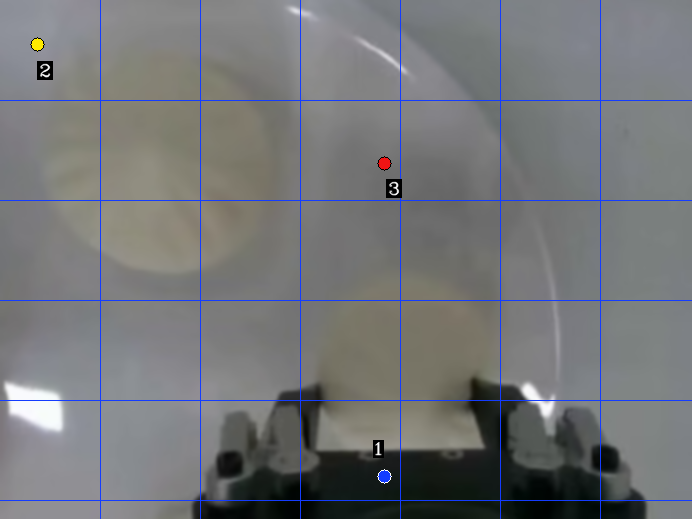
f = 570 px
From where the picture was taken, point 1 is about 6 in away.
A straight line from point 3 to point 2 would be 5 in long.
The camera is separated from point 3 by 9 in.
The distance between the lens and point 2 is 8 in.
